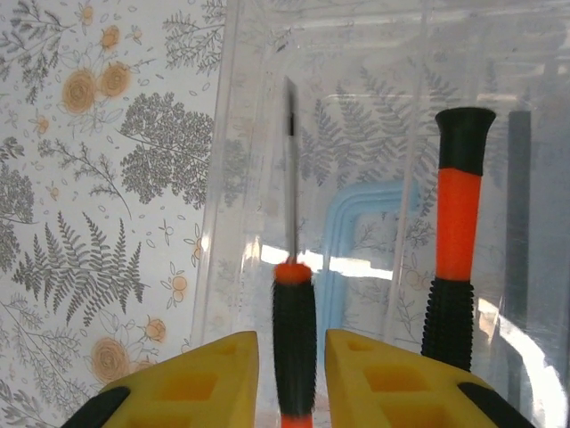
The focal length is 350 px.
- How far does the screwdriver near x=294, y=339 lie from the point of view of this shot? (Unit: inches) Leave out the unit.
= 3.9
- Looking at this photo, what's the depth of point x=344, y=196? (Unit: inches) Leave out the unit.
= 9.0
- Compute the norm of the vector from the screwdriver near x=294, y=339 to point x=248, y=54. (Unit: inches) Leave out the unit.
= 8.7
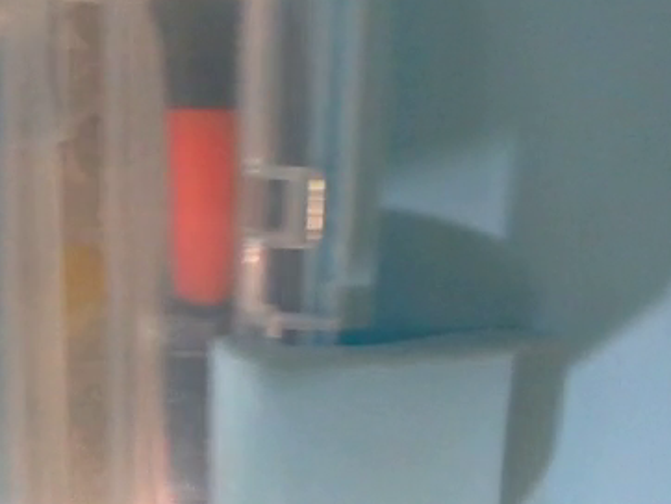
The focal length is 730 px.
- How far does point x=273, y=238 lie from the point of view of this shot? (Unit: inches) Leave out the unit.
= 4.1
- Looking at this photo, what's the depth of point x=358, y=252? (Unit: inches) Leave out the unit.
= 4.2
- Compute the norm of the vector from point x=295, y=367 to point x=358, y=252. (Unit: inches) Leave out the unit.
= 0.9
